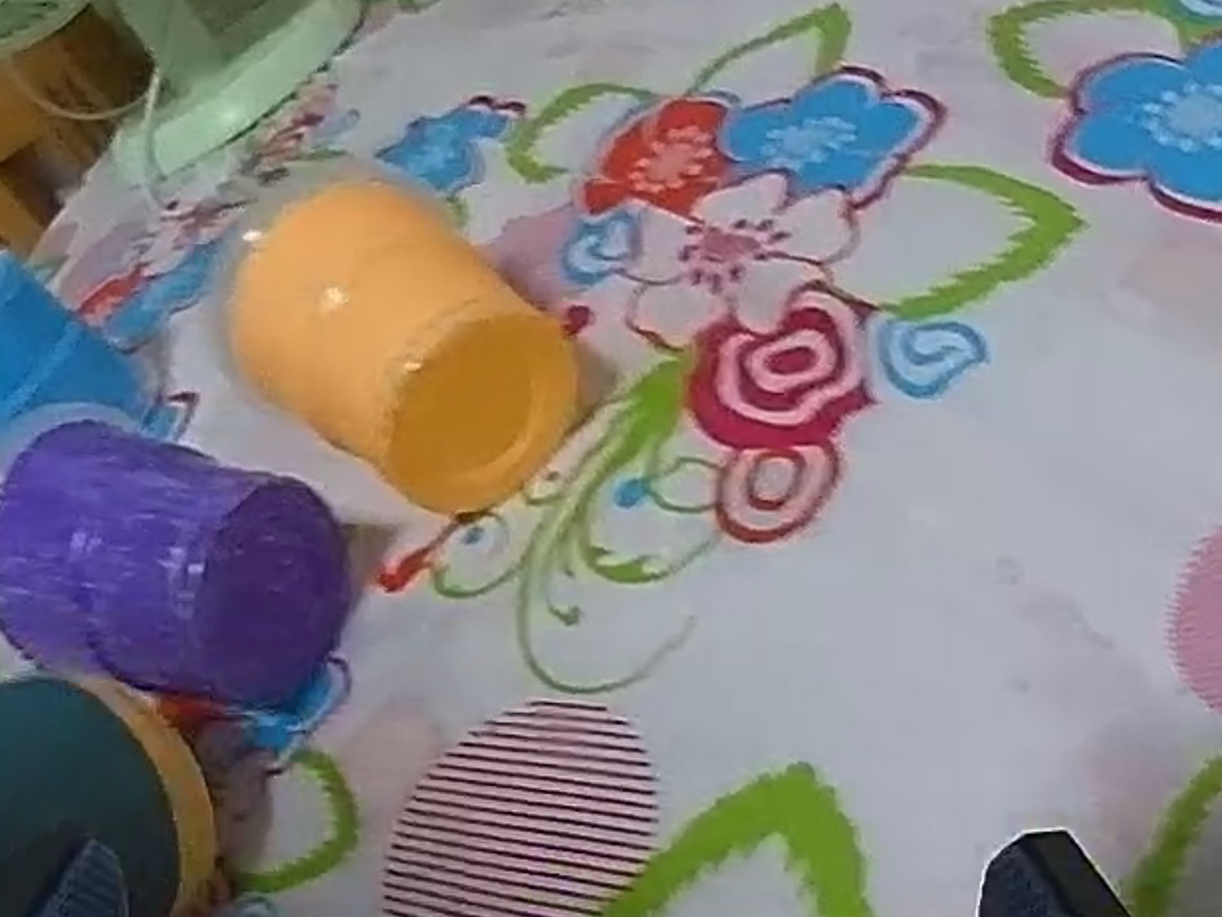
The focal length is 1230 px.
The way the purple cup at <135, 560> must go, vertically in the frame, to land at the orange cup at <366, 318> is up.
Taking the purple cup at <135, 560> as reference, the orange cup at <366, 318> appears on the right side in the photo.
